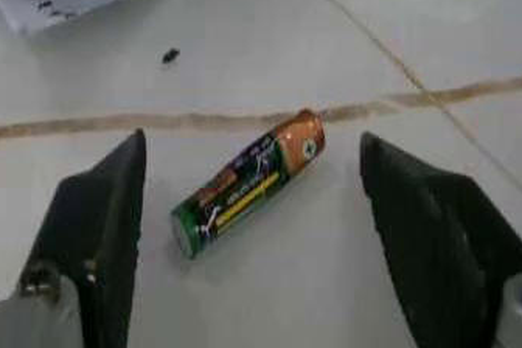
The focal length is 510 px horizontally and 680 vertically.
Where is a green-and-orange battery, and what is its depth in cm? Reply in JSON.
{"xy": [249, 204], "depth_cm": 13.1}
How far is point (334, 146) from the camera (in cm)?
14.2
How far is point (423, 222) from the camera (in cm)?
10.5
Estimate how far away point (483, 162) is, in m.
0.14
